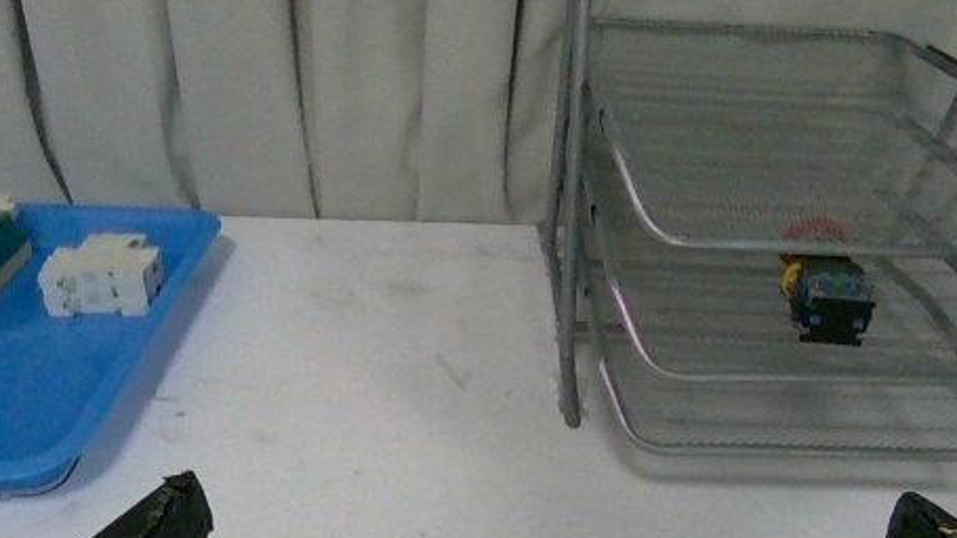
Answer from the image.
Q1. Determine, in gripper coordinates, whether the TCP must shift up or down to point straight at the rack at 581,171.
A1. down

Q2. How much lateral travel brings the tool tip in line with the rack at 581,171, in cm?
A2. right: 6.5 centimetres

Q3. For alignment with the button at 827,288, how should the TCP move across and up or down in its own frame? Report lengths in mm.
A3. right: 206 millimetres, down: 164 millimetres

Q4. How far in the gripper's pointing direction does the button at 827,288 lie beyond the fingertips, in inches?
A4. 13.8 inches

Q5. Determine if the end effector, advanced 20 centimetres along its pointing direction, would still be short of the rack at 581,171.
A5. yes

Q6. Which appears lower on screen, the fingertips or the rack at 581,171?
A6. the fingertips

